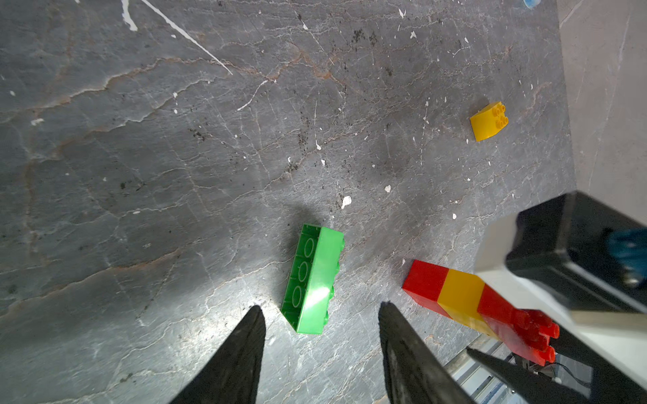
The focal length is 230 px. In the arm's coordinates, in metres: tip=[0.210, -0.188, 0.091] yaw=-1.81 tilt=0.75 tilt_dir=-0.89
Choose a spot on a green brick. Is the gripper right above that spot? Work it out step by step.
Green brick: pixel (313, 279)
Going straight down, the gripper lands at: (269, 278)
Error right in the picture: about 0.020 m
Error up in the picture: about 0.003 m
Picture right, in the arm's axes = (cos(yaw), sin(yaw)) = (cos(-1.81), sin(-1.81)) = (-0.237, -0.972)
Picture up, in the arm's axes = (-sin(yaw), cos(yaw)) = (0.972, -0.237)
Move = error right * picture right + error up * picture up = 0.020 * (-0.237, -0.972) + 0.003 * (0.972, -0.237) = (-0.002, -0.020) m
New position = tip + move = (0.210, -0.188) + (-0.002, -0.020) = (0.208, -0.208) m
Length of the move = sqrt((-0.002)^2 + (-0.020)^2) = 0.02010 m
Lined up (within 0.02 m)? 0.02010 >= 0.02, so no
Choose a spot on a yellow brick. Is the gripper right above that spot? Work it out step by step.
Yellow brick: pixel (488, 120)
Going straight down, the gripper lands at: (269, 278)
Error right in the picture: about 0.274 m
Error up in the picture: about 0.155 m
Picture right, in the arm's axes = (cos(yaw), sin(yaw)) = (cos(-1.81), sin(-1.81)) = (-0.237, -0.972)
Picture up, in the arm's axes = (-sin(yaw), cos(yaw)) = (0.972, -0.237)
Move = error right * picture right + error up * picture up = 0.274 * (-0.237, -0.972) + 0.155 * (0.972, -0.237) = (0.086, -0.303) m
New position = tip + move = (0.210, -0.188) + (0.086, -0.303) = (0.296, -0.491) m
Length of the move = sqrt(0.086^2 + (-0.303)^2) = 0.315 m
Lined up (within 0.02 m)? 0.315 >= 0.02, so no
